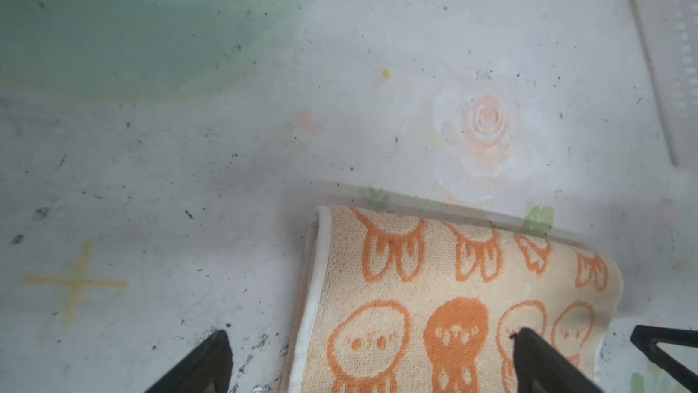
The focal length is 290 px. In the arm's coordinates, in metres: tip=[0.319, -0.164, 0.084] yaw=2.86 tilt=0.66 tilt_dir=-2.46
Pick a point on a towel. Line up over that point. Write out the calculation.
Towel: at (417, 293)
Spot straight below the gripper: (328, 301)
Gap right in the picture ≈ 0.053 m
Gap up in the picture ≈ -0.003 m
Picture right, in the arm's axes = (cos(yaw), sin(yaw)) = (cos(2.86), sin(2.86)) = (-0.961, 0.278)
Picture up, in the arm's axes = (-sin(yaw), cos(yaw)) = (-0.278, -0.961)
Move = gap right × picture right + gap up × picture up = 0.053 × (-0.961, 0.278) + (-0.003) × (-0.278, -0.961) = (-0.050, 0.018) m
Target = tip + move = (0.319, -0.164) + (-0.050, 0.018) = (0.269, -0.146) m
Length of the move = √((-0.050)² + 0.018²) = 0.053 m
Already lined up (within 0.02 m)? 0.053 ≥ 0.02, so no
